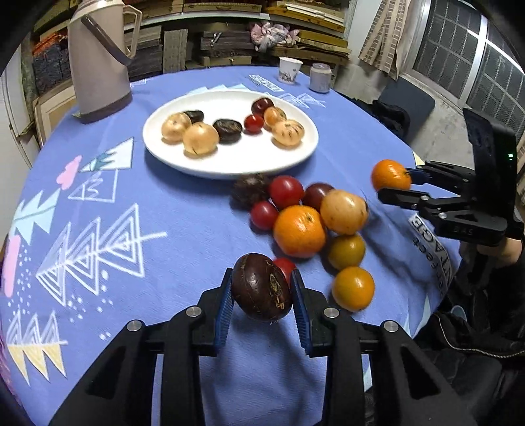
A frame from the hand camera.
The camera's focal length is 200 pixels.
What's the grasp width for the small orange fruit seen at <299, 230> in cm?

4

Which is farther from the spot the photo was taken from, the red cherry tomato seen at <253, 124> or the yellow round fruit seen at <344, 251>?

red cherry tomato

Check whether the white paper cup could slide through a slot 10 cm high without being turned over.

yep

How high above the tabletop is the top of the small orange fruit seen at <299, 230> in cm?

4

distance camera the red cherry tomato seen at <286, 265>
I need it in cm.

15

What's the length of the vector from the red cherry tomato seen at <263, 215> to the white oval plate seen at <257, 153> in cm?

12

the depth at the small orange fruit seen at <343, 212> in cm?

14

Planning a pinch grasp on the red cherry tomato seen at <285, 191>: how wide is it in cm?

3

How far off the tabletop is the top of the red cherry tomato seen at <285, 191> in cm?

4

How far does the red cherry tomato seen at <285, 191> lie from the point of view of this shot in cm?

18

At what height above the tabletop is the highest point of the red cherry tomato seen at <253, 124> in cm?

3

